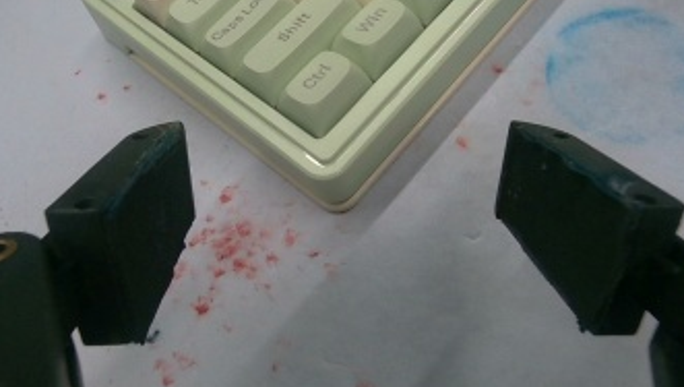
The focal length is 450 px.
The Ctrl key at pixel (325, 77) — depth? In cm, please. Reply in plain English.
The Ctrl key at pixel (325, 77) is at a depth of 12.1cm.
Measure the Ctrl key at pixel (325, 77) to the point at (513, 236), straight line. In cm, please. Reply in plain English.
A string stretched from the Ctrl key at pixel (325, 77) to the point at (513, 236) would measure 6.6cm.
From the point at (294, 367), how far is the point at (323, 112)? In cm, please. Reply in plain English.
In the real scene, the point at (294, 367) and the point at (323, 112) are separated by 6.8cm, point to point.
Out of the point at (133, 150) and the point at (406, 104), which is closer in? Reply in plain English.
When the point at (133, 150) and the point at (406, 104) are compared by distance to the camera, the closer is the point at (133, 150).
